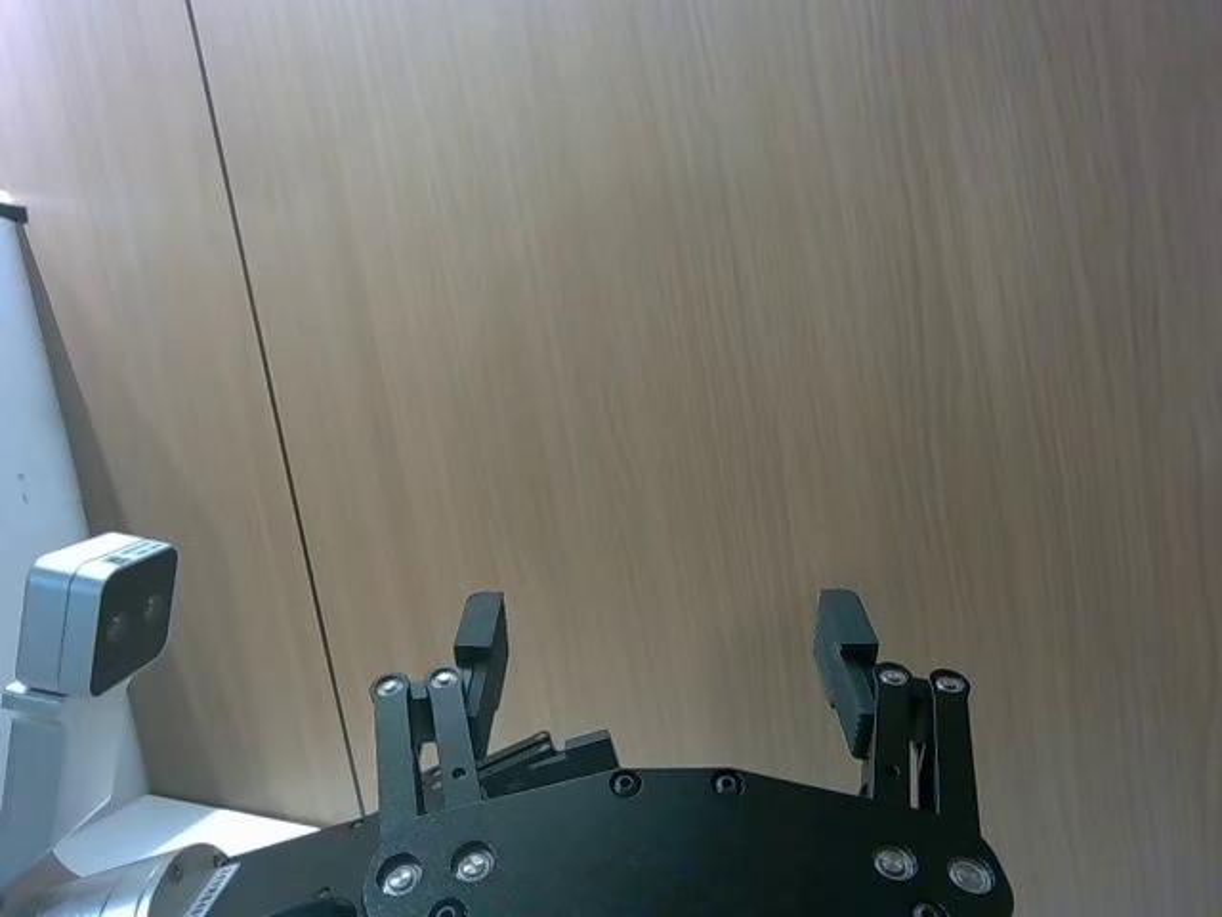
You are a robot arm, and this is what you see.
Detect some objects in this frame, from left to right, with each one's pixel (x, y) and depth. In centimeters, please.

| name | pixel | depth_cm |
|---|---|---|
| white panel | [41, 511] | 81.3 |
| silver camera | [96, 612] | 21.9 |

